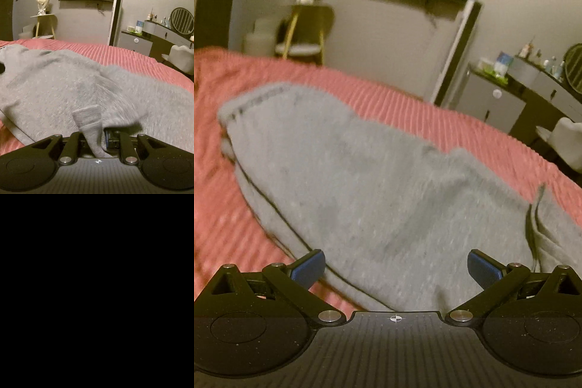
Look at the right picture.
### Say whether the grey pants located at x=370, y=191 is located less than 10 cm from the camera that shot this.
No.

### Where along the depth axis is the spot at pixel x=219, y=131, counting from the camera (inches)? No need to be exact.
11 in.

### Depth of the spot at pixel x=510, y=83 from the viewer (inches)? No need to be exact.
49 in.

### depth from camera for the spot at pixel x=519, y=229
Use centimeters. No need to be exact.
27 cm.

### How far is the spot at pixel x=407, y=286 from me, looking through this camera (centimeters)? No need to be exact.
19 cm.

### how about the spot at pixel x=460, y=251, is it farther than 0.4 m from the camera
No.

